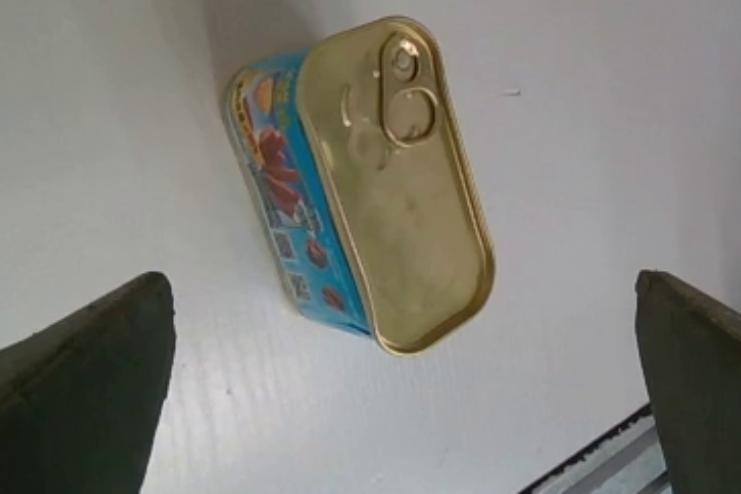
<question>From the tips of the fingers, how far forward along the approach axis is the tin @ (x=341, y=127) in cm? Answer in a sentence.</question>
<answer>That'd be 8.1 cm.</answer>
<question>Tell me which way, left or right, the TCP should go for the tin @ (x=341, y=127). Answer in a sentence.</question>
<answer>That's left.</answer>
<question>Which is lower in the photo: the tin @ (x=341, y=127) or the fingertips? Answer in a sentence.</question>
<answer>In the photo, the fingertips appear lower than the tin @ (x=341, y=127).</answer>
